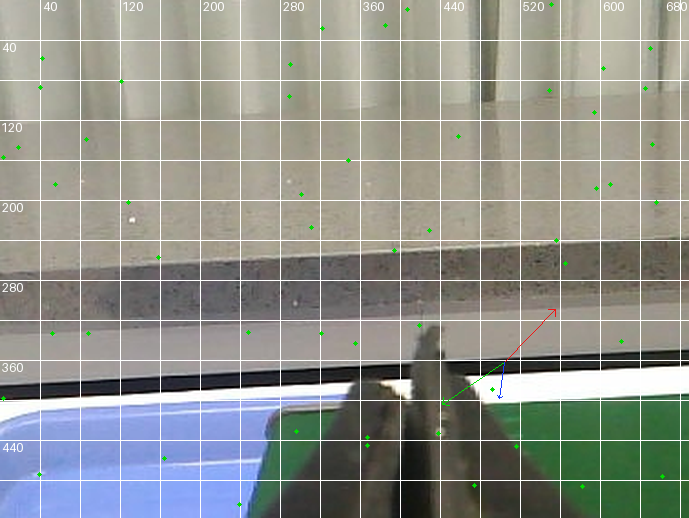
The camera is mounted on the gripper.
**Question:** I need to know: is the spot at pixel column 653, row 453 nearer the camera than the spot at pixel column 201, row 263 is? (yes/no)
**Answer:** Yes

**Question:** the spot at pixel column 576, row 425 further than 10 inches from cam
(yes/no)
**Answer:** Yes

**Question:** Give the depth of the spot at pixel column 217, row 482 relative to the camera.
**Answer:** 20.6 inches

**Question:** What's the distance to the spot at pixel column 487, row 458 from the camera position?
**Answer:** 3.6 inches

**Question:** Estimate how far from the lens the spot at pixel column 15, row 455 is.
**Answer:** 21.5 inches

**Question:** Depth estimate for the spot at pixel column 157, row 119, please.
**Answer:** 47.4 inches

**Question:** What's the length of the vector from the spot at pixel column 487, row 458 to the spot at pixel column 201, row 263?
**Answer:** 21.0 inches

